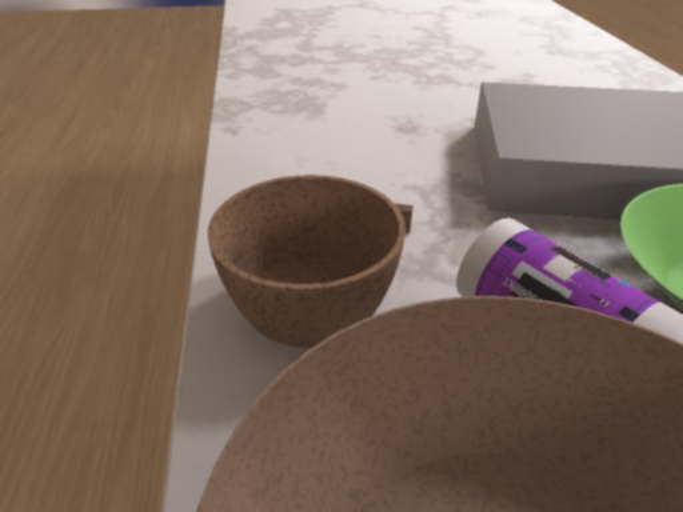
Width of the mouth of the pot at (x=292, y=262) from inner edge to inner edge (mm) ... 107
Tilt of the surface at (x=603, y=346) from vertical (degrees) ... 10
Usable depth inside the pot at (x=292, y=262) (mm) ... 56
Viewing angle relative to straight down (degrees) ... 52
